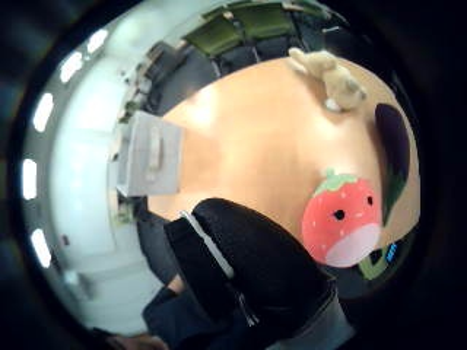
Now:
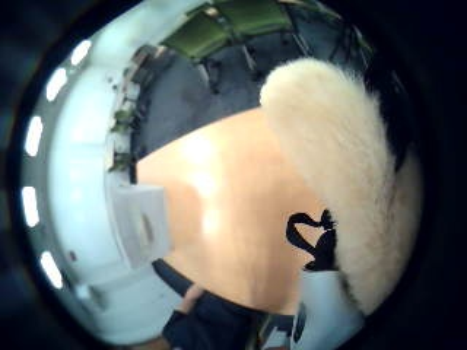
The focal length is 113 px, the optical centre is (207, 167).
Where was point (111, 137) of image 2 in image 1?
[119, 127]
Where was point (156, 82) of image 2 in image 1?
[169, 78]
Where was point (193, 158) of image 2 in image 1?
[214, 93]
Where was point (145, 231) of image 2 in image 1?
[158, 153]
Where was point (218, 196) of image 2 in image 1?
[235, 108]
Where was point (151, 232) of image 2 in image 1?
[163, 158]
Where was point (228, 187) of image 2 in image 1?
[243, 99]
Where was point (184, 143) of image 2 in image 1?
[207, 87]
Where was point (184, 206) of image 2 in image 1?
[202, 131]
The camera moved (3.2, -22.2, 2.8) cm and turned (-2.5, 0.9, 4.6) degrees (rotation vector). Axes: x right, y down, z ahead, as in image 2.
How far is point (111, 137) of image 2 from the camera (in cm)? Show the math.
In image 1: (119, 127)
Lens distortion: too large to triangulate
Depth by eye ≈ 243.5 cm
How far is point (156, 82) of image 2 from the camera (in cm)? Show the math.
In image 1: (169, 78)
Lens distortion: too large to triangulate
Depth by eye ≈ 232.1 cm
